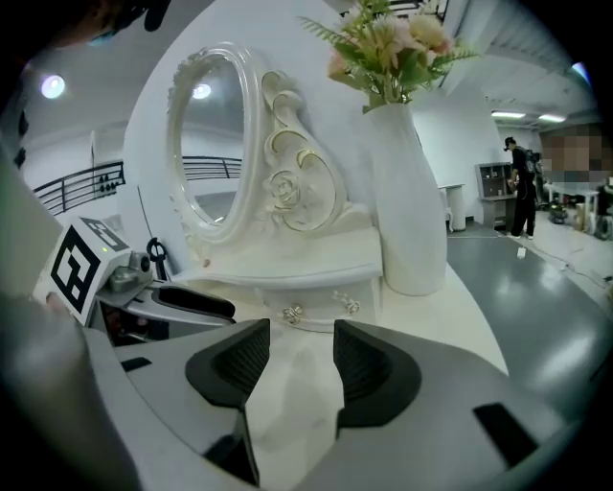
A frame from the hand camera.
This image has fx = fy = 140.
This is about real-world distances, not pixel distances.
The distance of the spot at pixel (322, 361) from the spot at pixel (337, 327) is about 6.3 centimetres.
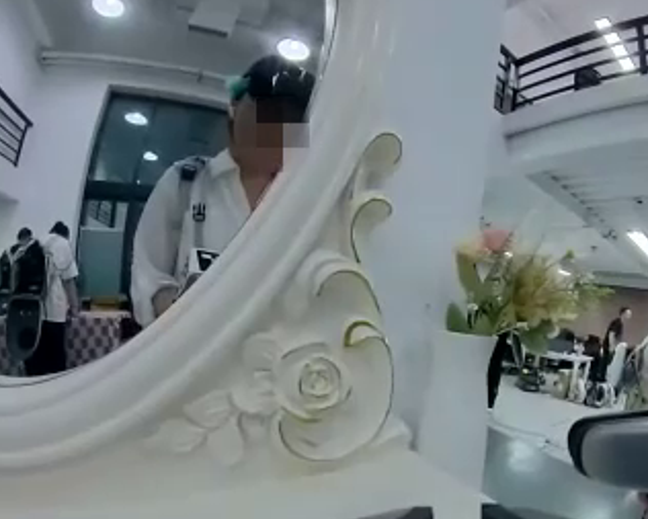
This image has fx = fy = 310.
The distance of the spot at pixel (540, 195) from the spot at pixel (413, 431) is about 369.2 centimetres.
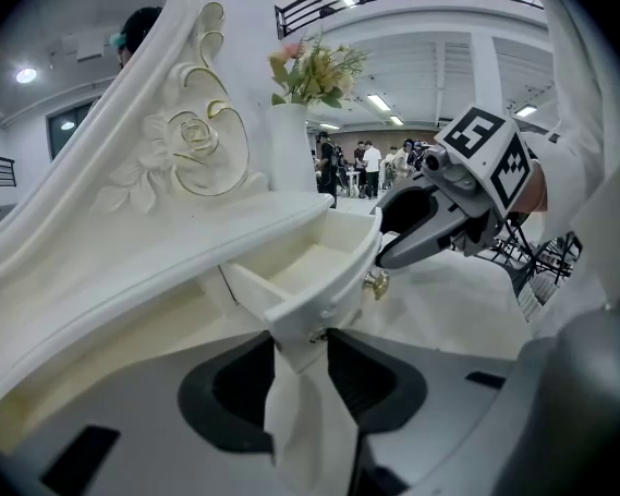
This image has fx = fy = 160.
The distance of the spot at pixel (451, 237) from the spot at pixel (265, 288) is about 17.4 centimetres.
